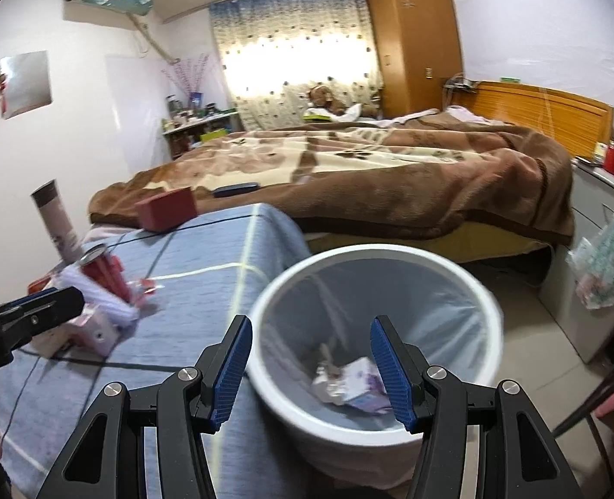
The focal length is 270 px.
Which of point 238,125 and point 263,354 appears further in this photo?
point 238,125

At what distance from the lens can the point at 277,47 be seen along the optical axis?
6.785ft

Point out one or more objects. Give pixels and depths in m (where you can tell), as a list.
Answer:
- blue-clothed table (194,281): 0.318 m
- small purple-white carton (358,387): 0.263 m
- white trash bin (483,311): 0.206 m
- grey cabinet (565,297)

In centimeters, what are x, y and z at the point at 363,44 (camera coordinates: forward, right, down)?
(199.0, 54.2, -200.1)

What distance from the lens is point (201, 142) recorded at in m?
2.275

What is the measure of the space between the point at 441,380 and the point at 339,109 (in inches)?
102.23

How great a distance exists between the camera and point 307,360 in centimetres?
31.9

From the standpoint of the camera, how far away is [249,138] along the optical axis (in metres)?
1.547

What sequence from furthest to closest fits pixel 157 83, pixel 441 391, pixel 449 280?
pixel 157 83 > pixel 449 280 > pixel 441 391

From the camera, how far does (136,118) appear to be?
168.9cm

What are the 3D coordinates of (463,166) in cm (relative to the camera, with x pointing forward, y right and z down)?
(65.8, 45.6, -24.4)

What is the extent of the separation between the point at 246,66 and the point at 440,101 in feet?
5.969

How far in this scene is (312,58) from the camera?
214.2 cm

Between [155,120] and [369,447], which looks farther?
[155,120]

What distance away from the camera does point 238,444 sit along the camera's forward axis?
149mm

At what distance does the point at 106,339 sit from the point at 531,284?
1.286m

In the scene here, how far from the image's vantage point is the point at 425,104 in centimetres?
167.9

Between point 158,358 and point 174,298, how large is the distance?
91mm
